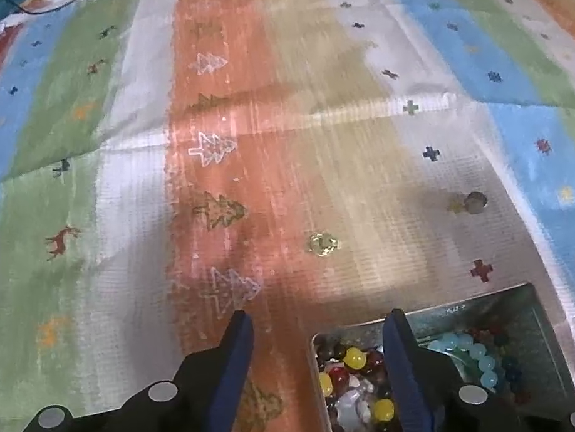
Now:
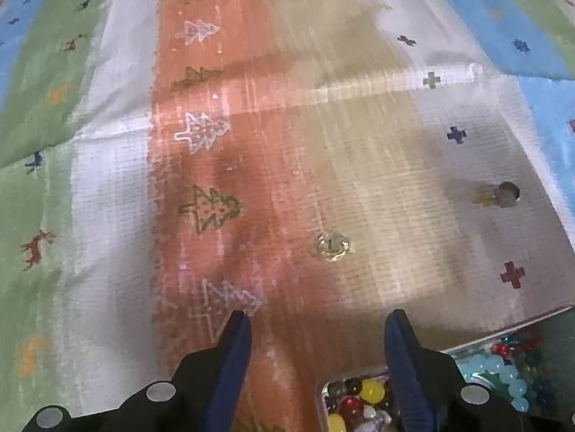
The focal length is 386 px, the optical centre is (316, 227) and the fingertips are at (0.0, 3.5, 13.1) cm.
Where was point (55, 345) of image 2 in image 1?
[76, 322]
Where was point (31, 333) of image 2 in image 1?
[53, 313]
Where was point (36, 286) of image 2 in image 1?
[60, 274]
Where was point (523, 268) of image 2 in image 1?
[491, 265]
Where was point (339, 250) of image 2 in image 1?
[328, 247]
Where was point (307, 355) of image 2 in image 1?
[300, 333]
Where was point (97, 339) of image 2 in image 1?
[116, 315]
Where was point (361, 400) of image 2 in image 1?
[346, 367]
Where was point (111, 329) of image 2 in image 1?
[129, 307]
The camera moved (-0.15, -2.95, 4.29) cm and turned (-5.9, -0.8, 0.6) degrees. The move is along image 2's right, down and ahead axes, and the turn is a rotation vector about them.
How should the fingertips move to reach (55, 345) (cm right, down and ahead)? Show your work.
Same point in image 1: (76, 322)
Lens distortion: too large to triangulate
Depth ≈ 19.8 cm
Right of the camera ≈ -16.8 cm
Down from the camera ≈ 7.6 cm
Offset = (right, down, depth) − fingertips = (-16.8, 7.6, 19.8) − (0.0, 3.5, 13.1) = (-16.8, 4.1, 6.7) cm
Between the fingers? no
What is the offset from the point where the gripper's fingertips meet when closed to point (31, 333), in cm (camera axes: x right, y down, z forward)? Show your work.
Same point in image 1: (53, 313)
Lens distortion: too large to triangulate
Depth ≈ 20.0 cm
Right of the camera ≈ -19.2 cm
Down from the camera ≈ 7.1 cm
Offset = (right, down, depth) − fingertips = (-19.2, 7.1, 20.0) − (0.0, 3.5, 13.1) = (-19.2, 3.6, 6.9) cm
Between the fingers? no
